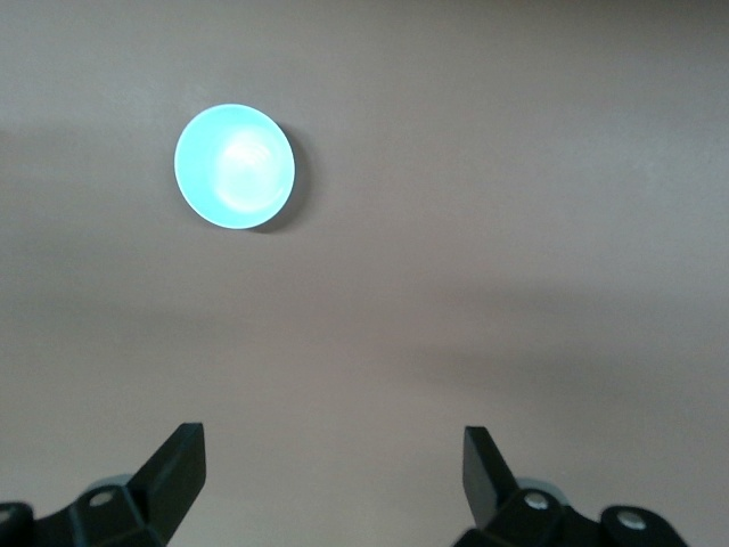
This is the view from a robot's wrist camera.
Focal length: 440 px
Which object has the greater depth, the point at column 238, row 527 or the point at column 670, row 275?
The point at column 238, row 527
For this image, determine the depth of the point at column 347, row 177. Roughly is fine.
47 centimeters
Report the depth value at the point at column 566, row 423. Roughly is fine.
52 centimeters
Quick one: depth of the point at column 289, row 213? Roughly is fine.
48 centimeters
